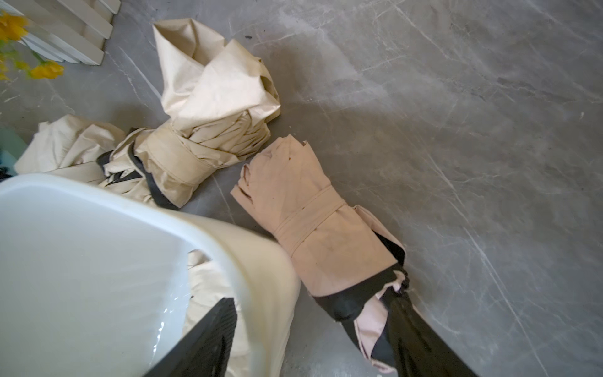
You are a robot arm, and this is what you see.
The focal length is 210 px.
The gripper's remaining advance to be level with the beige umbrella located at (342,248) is 5.5 centimetres.
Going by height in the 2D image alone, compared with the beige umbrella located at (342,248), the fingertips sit lower.
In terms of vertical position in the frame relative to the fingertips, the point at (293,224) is further up.
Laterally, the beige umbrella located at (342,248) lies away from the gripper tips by 2.4 centimetres to the right.
